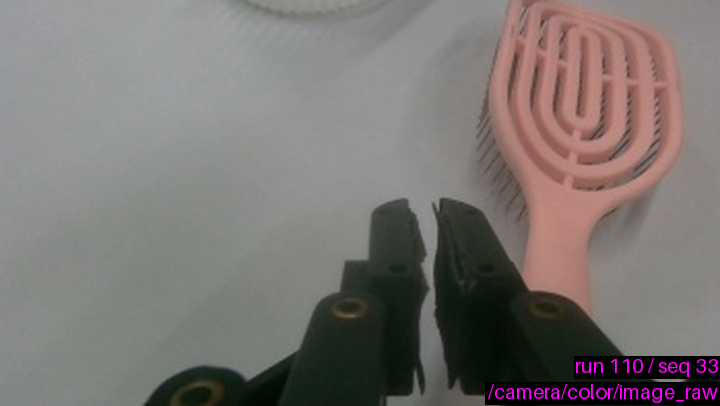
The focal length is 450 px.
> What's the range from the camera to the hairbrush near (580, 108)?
0.167 m.
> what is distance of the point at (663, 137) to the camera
0.157 m.
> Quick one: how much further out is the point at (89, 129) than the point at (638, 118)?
0.025 m.
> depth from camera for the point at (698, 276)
0.163 m.
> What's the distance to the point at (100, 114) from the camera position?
0.190 m.
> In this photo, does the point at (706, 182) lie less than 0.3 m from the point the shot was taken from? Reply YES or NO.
YES.
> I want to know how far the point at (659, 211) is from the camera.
0.178 m.
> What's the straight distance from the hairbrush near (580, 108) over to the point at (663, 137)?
0.030 m.
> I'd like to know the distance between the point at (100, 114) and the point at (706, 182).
0.261 m.
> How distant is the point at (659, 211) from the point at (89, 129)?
0.236 m.
